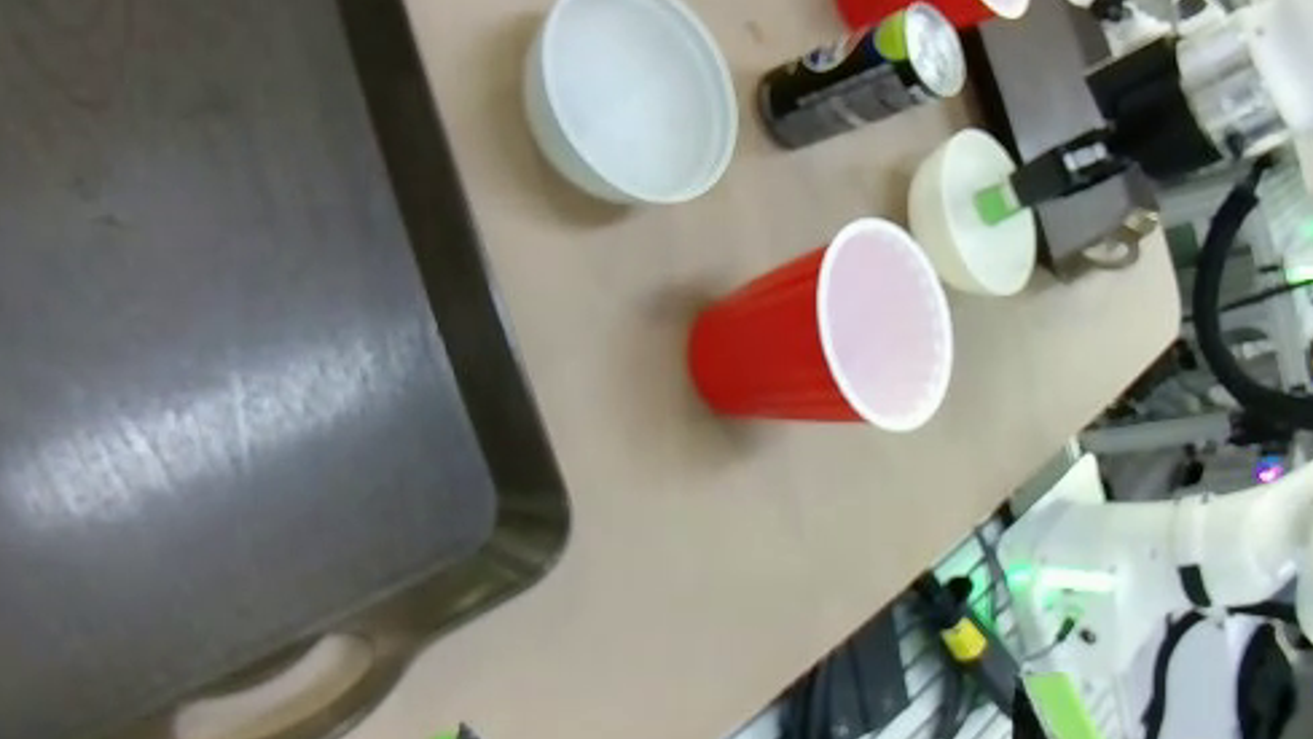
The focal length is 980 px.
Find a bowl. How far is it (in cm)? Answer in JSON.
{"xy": [629, 84], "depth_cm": 47.9}
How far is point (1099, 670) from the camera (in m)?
0.94
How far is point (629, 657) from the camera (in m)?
0.44
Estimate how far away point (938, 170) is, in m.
0.61
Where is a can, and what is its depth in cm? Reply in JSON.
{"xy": [898, 65], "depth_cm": 48.1}
